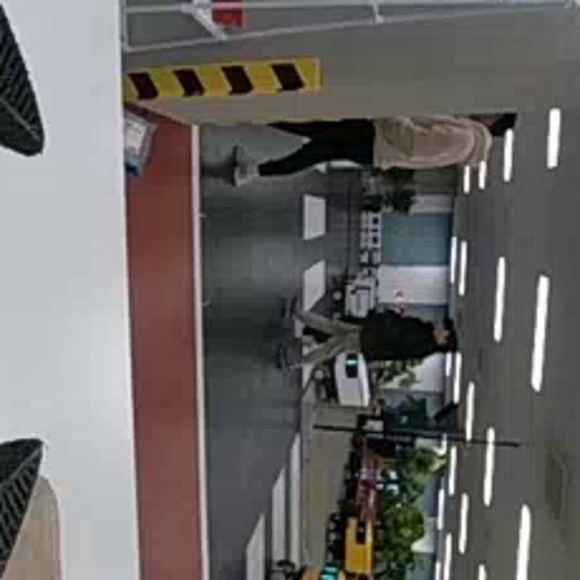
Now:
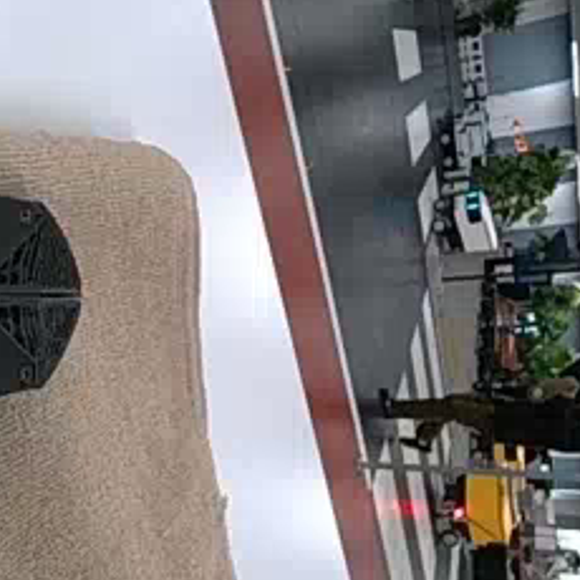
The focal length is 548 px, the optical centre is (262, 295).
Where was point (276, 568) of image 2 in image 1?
out of view
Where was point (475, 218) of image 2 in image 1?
[352, 374]
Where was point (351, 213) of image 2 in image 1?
[238, 350]
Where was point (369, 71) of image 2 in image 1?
[276, 228]
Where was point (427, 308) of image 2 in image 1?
[296, 451]
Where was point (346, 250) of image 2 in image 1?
[226, 385]
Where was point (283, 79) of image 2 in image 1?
[197, 223]
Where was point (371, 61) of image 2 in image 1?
[280, 220]
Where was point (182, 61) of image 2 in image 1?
[95, 288]
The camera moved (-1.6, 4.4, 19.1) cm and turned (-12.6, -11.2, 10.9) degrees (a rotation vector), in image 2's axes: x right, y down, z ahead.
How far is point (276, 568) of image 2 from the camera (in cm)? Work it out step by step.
Match in image 1: out of view, so can't triangulate
Depth ≈ 40.8 cm
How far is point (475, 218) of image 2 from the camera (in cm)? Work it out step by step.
Match in image 1: (352, 374)
Lens distortion: small
Corrected for the turn = (352, 374) rotated by (12.6, 11.2, -10.9) degrees = (469, 224)
Disparity in x = 469 − 475 = -6 px, too small to triangulate
Depth ≈ 688.6 cm
